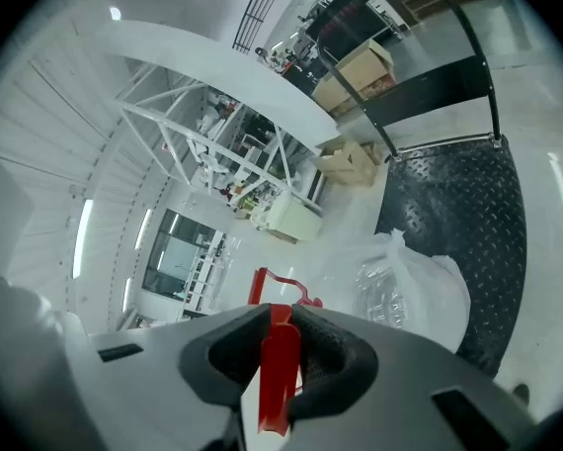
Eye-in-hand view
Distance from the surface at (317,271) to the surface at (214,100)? The real-world distance between the surface at (214,100) and the surface at (317,271) is approximately 1643 mm.
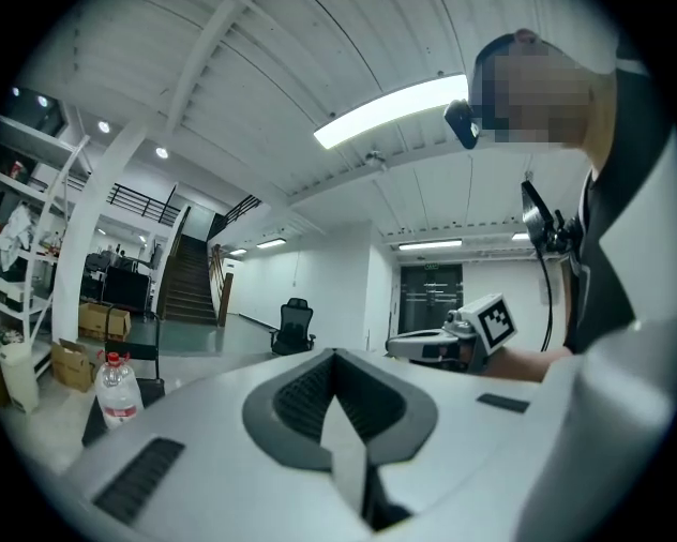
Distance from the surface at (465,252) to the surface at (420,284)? The real-world distance between the surface at (420,284) and the surface at (465,252) is approximately 1616 mm.
